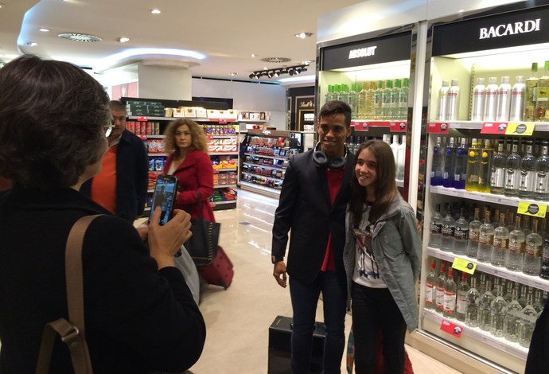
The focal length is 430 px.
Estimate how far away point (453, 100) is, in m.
2.97
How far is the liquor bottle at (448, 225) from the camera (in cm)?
306.2
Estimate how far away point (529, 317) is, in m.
2.68
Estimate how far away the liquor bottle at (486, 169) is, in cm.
285.7
